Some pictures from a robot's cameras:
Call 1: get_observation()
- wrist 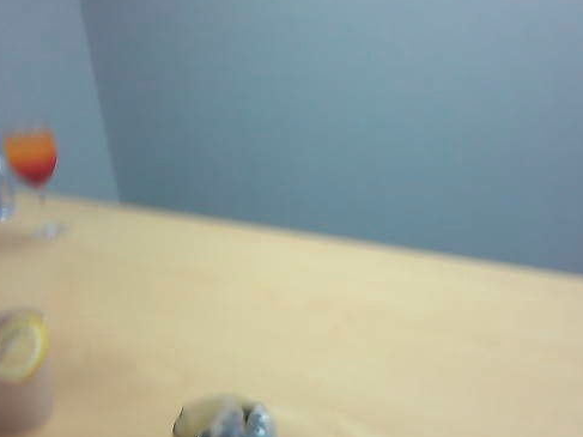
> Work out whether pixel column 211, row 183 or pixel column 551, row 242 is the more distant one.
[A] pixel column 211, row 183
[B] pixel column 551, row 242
A
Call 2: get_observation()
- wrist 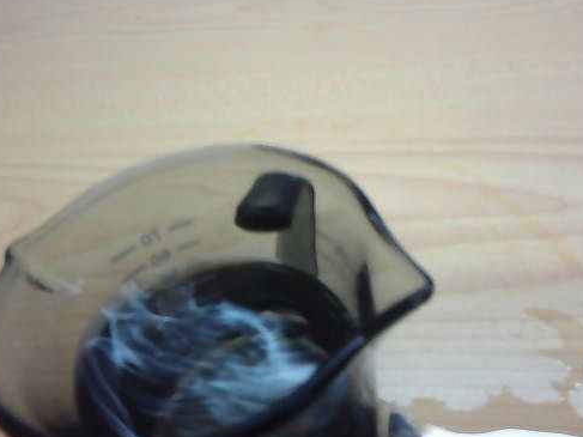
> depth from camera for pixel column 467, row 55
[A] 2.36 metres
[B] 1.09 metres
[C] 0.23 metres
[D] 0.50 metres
C
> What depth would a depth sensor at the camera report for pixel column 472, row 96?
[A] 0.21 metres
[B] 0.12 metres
A
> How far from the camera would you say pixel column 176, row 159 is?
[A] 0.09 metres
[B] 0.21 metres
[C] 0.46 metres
B
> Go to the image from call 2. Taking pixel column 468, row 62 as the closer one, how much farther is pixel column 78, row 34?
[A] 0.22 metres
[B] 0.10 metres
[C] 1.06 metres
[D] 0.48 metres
B
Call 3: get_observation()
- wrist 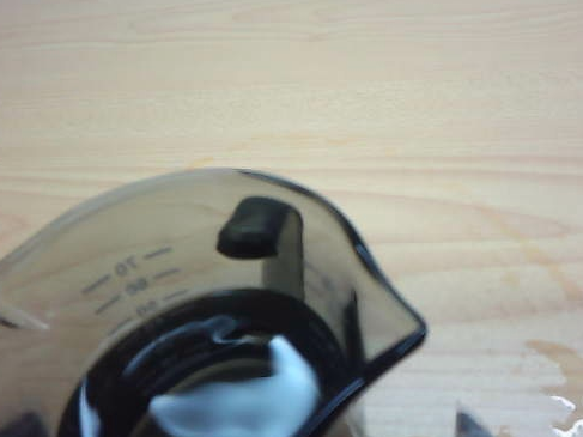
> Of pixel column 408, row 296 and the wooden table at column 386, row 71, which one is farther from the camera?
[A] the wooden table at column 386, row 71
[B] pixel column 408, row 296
A
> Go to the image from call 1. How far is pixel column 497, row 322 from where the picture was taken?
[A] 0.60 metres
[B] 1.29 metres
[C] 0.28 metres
A
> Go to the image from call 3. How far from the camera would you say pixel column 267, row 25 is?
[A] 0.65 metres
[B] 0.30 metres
B
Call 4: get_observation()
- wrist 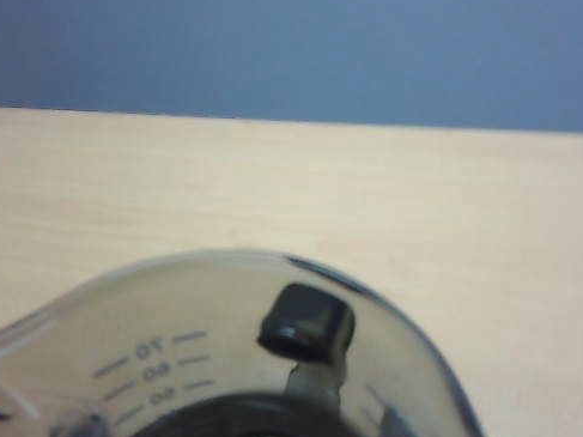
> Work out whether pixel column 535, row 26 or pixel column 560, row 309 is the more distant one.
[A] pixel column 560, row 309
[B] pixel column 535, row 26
B
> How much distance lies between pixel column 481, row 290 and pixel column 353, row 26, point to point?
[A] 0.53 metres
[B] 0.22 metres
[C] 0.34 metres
C
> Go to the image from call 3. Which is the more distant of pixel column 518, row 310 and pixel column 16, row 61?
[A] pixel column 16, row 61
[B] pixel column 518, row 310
A
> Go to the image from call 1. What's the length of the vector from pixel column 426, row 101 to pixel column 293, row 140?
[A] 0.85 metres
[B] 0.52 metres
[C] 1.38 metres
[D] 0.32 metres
B
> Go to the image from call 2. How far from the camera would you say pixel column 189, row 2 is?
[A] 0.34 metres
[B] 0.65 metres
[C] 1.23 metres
A
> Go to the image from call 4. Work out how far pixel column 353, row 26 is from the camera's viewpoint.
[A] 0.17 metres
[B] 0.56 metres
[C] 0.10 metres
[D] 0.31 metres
B
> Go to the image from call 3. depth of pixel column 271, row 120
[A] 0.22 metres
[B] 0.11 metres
A
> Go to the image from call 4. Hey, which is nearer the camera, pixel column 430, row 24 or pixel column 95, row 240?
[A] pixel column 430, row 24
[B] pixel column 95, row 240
B
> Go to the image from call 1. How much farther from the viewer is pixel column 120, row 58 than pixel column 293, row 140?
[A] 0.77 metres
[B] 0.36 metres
B
